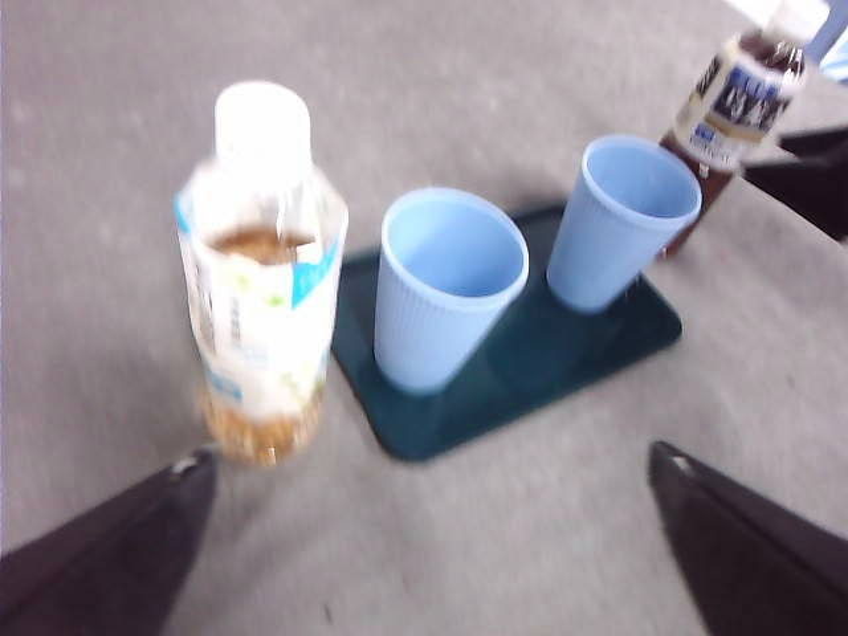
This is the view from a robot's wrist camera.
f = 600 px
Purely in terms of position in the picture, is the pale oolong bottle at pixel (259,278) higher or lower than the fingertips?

The pale oolong bottle at pixel (259,278) is higher in the picture.

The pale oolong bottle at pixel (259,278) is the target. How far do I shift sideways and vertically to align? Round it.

Roughly 6 cm to the left and 1 cm up.

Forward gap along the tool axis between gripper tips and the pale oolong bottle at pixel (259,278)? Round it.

10 cm.

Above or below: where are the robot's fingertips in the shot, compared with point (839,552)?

In the shot, the robot's fingertips are above point (839,552).

